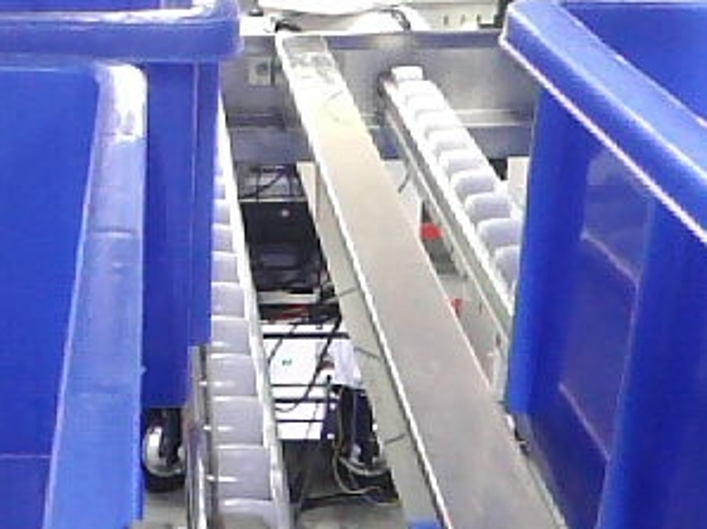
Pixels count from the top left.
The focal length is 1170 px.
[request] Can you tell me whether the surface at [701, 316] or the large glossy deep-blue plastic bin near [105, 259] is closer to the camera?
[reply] large glossy deep-blue plastic bin near [105, 259]
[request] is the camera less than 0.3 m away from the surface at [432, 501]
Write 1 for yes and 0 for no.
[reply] 0
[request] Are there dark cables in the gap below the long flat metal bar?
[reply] Yes, there are dark cables.
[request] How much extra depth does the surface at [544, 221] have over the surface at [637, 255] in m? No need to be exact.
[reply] 0.07
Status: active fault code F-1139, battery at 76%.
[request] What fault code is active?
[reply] The active fault code is F-1139.
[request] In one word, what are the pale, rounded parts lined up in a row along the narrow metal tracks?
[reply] Rollers
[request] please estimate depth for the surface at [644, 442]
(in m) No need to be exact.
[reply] 0.38
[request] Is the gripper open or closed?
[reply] The gripper's fingers can't be made out in this photo, so I can't tell.
